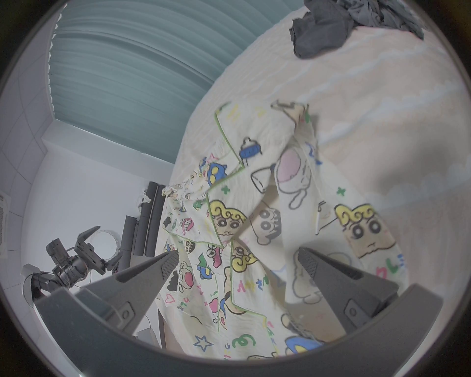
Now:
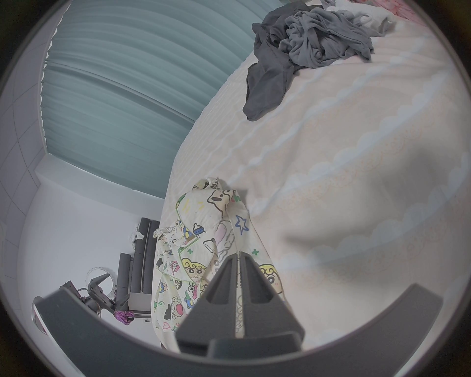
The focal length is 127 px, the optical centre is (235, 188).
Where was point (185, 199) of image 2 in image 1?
[232, 105]
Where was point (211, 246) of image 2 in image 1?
[264, 181]
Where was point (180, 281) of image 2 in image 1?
[193, 243]
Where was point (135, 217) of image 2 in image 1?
[142, 180]
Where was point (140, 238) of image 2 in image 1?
[146, 201]
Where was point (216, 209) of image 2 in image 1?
[286, 117]
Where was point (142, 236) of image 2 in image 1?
[149, 200]
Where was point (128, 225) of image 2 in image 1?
[135, 188]
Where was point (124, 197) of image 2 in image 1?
[133, 160]
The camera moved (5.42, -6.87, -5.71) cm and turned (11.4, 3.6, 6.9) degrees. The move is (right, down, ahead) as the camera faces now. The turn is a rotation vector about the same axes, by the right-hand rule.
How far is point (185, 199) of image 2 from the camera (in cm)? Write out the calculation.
Same point in image 1: (232, 105)
Lens distortion: too large to triangulate
Estimated depth ≈ 17.4 cm
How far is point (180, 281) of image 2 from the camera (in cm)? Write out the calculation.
Same point in image 1: (193, 243)
Lens distortion: too large to triangulate
Estimated depth ≈ 26.4 cm
